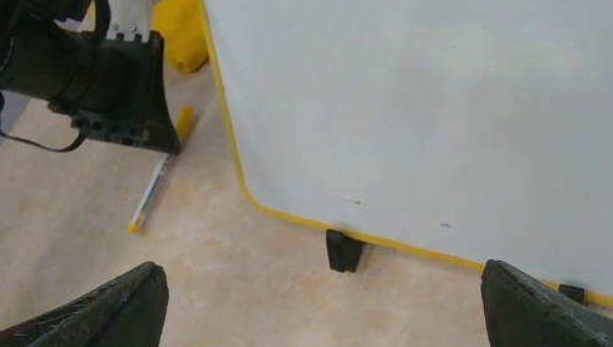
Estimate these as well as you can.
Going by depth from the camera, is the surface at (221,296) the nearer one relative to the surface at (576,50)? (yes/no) No
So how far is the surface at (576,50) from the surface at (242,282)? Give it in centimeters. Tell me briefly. 30.5 cm or so.
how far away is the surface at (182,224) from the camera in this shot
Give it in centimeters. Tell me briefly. Looks like 50.9 cm.
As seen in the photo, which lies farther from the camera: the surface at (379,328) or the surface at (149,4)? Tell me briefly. The surface at (149,4) is the farther one.
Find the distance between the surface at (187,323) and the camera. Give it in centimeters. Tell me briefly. Roughly 45.2 cm.
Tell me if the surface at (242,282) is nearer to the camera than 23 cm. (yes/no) No
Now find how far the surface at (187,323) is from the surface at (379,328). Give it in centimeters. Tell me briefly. About 17.2 cm.
